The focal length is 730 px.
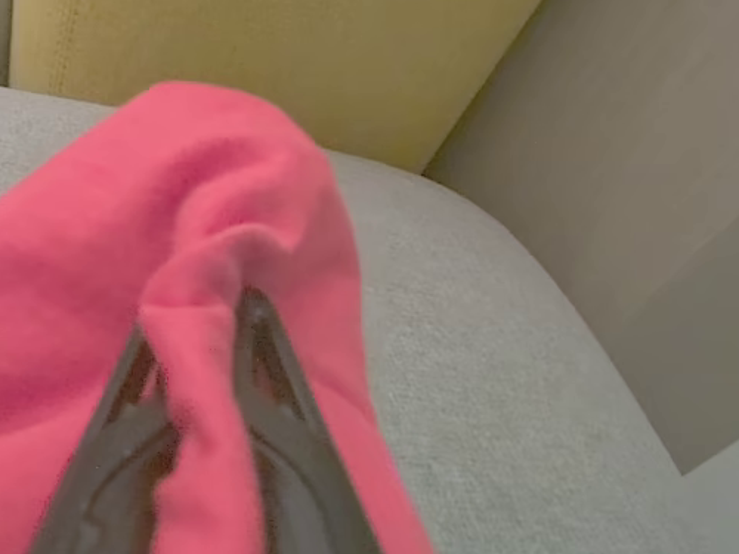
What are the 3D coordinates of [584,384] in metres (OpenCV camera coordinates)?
(0.089, 0.046, 0.340)

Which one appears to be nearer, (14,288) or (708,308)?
(14,288)

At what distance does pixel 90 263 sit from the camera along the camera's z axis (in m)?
0.097

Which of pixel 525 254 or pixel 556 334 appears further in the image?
pixel 525 254

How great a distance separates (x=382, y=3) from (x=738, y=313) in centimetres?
26.5

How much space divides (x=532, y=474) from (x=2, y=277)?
0.718 feet

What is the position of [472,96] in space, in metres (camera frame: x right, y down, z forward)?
(0.066, -0.121, 0.513)

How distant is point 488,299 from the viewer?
35.3 centimetres

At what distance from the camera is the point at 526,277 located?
0.390 m

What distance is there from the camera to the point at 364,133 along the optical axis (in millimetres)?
501

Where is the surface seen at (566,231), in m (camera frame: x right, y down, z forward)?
(0.114, -0.028, 0.470)

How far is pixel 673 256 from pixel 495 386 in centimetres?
16.0

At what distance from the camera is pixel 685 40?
415 millimetres

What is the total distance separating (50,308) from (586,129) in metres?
0.414

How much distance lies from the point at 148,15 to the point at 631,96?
27.1cm

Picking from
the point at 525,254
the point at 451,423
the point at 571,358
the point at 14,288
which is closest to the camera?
the point at 14,288

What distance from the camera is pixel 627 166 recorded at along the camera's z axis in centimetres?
44.0

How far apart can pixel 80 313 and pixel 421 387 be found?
196 mm

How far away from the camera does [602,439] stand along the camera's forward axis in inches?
12.39

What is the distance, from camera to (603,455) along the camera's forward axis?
1.001 ft

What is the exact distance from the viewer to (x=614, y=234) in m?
0.444

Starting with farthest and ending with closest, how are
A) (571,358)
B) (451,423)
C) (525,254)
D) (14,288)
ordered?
1. (525,254)
2. (571,358)
3. (451,423)
4. (14,288)
